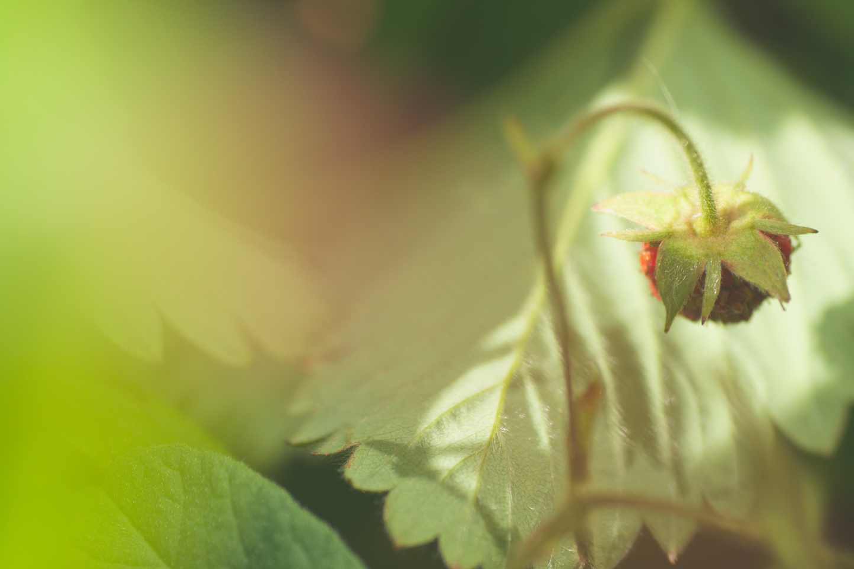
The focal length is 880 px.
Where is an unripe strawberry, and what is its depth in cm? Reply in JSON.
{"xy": [710, 249], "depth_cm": 6.1}
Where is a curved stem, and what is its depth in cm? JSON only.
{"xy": [681, 136], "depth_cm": 6.3}
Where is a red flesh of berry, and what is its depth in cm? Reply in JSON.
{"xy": [729, 291], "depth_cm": 6.3}
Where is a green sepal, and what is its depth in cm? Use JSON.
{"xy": [649, 208], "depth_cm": 6.5}
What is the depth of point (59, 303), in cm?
7.6
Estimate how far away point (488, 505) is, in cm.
6.1
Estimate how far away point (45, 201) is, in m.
0.084
